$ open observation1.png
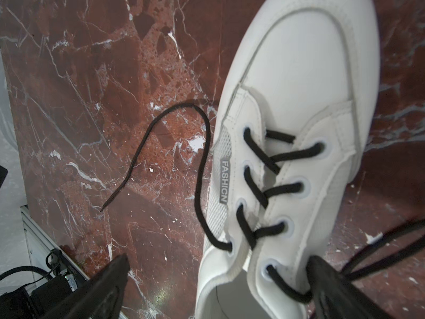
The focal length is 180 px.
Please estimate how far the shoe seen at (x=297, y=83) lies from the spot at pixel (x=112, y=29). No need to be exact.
0.23 metres.
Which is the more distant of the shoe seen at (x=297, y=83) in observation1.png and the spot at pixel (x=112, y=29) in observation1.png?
The spot at pixel (x=112, y=29) in observation1.png.
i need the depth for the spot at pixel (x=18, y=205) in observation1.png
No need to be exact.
0.55 metres.
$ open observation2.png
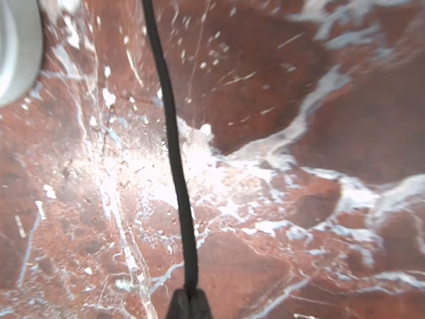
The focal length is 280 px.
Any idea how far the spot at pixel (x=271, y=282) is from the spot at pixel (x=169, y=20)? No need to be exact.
0.14 metres.
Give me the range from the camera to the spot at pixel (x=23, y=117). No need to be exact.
0.14 metres.
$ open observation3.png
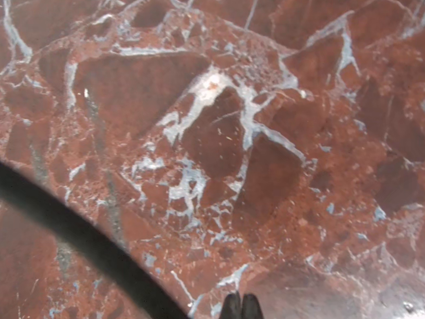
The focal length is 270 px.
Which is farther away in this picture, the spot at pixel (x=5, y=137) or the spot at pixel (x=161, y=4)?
The spot at pixel (x=5, y=137).
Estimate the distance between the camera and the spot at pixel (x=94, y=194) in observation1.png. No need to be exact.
0.31 metres.
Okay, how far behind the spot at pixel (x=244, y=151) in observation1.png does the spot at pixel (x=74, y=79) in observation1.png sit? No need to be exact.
0.18 metres.
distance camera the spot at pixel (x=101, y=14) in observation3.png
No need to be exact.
0.19 metres.
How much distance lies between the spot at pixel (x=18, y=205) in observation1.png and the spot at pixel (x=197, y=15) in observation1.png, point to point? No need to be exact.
0.74 metres.
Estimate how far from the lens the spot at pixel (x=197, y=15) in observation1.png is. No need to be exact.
0.16 metres.
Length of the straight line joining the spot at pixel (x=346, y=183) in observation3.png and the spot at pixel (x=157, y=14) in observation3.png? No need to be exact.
0.15 metres.
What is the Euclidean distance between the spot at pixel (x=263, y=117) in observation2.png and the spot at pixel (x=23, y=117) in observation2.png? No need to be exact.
0.13 metres.
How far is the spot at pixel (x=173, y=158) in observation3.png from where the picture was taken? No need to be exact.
0.17 metres.
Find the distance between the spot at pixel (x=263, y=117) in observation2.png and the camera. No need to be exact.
0.13 metres.
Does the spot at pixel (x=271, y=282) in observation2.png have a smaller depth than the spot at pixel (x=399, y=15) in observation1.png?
No.
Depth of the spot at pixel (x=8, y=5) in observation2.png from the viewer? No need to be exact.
0.10 metres.
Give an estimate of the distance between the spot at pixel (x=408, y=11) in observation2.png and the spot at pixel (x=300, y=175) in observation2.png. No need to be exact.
0.08 metres.
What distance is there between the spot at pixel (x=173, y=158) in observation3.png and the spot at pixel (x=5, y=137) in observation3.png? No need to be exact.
0.13 metres.
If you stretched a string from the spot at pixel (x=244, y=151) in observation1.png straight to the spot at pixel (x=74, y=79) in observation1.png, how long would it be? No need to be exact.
0.31 metres.
